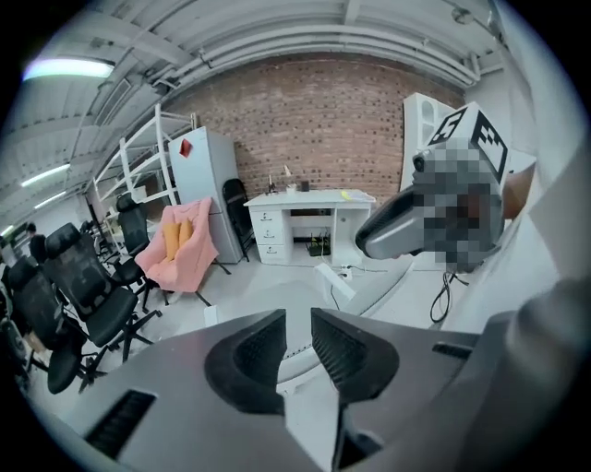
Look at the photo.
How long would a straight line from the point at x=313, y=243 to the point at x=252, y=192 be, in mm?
1092mm
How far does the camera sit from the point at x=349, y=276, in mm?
1318mm
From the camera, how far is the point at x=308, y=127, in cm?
135.6cm
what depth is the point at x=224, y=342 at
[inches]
2.3in
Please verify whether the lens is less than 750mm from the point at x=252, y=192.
no
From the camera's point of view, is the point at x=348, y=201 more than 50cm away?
yes
